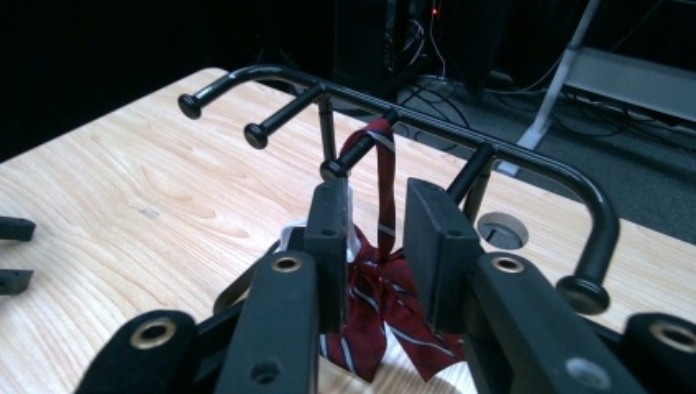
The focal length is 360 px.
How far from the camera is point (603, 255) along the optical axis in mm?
107

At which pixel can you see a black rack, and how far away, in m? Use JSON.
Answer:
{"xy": [460, 137], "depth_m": 0.153}

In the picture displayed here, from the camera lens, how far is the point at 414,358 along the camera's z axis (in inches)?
9.46

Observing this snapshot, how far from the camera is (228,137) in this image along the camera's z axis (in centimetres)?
47.7

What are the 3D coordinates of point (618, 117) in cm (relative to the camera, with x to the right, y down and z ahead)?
(123.4, -36.2, 161.4)

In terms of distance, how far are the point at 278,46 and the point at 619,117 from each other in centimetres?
155.4

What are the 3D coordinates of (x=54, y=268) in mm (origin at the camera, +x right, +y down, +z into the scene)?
(-276, 68, 334)

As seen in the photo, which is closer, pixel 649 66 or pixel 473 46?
pixel 649 66

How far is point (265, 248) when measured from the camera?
345 mm

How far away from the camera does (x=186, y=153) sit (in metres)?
0.454

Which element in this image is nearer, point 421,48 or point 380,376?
point 380,376

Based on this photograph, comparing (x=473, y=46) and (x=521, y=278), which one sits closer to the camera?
(x=521, y=278)

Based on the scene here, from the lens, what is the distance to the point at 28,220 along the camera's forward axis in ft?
1.148

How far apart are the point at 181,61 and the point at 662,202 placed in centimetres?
176.4

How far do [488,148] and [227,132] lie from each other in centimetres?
41.3

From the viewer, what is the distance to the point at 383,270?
21.3 cm

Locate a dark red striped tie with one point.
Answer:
(381, 155)

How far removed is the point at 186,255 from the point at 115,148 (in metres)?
0.228

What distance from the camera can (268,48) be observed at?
145.4cm
